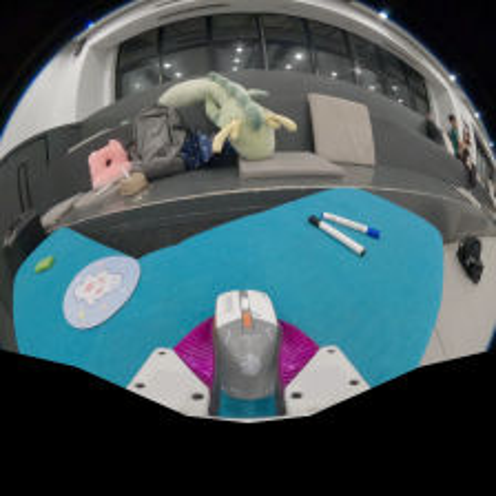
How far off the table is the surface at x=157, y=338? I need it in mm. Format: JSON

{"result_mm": 0}

